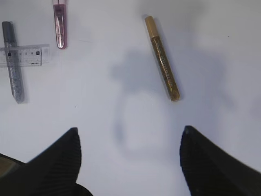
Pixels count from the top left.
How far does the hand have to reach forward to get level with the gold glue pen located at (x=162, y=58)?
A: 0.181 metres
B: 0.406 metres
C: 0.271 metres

A: 0.181 metres

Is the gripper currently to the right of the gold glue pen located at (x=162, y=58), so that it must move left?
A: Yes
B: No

B: No

